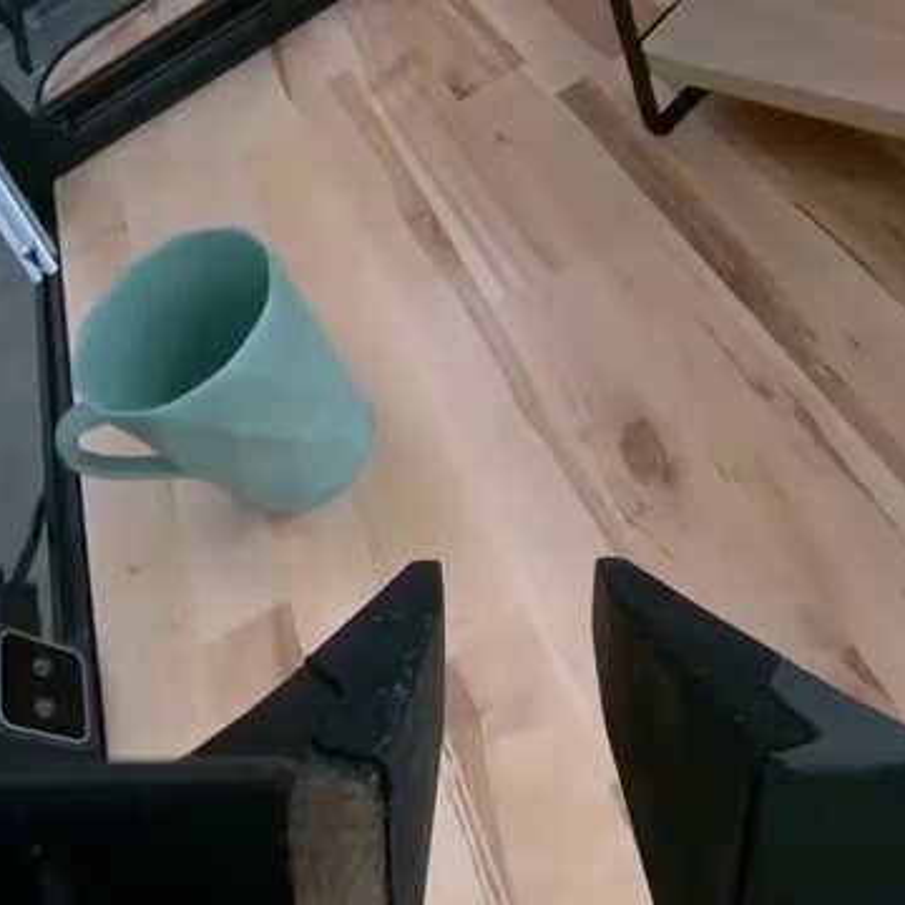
Input: sideways move needed to align with the green mug? Use a full sentence.
Output: For the fingers to line up with the green mug, the hand should shift 84 millimeters left.
Input: The green mug: still ahead of the fingertips after they advance 260 millimeters in the direction they face? Write 1 for yes and 0 for no.
Output: 0
